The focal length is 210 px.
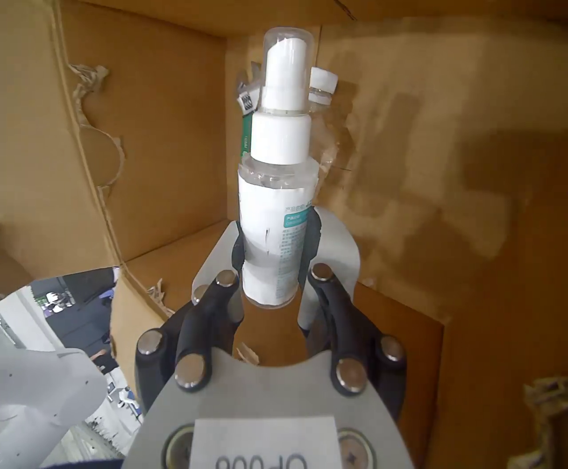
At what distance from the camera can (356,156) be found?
180 millimetres

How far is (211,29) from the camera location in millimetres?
189

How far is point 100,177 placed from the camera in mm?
181

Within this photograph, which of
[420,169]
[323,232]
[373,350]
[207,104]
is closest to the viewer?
[373,350]

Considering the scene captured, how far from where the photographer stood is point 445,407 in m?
0.12

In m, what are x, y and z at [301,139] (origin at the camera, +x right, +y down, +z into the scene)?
(0.010, -0.035, 0.084)

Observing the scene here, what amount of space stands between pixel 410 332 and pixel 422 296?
1.35 inches

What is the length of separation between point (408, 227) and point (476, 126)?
0.08 metres

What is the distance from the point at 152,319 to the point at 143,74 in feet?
0.70

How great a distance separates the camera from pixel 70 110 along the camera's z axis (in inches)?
5.87

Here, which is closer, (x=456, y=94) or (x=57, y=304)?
(x=456, y=94)

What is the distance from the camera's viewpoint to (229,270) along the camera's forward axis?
0.09m

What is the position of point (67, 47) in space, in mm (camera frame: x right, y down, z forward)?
(-146, -126, 131)

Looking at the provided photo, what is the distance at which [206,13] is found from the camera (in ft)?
0.51

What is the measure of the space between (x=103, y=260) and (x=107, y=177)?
87 millimetres

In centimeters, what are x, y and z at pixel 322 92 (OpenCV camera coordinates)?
(3.3, -9.6, 14.8)

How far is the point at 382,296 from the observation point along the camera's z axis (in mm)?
207

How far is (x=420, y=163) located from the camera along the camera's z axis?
0.502ft

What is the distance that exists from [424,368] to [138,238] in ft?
0.93

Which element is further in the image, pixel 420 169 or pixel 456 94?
pixel 420 169

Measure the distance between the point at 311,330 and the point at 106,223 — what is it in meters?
0.21

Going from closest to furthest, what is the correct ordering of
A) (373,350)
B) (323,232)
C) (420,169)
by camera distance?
(373,350)
(323,232)
(420,169)

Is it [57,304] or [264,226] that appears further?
[57,304]
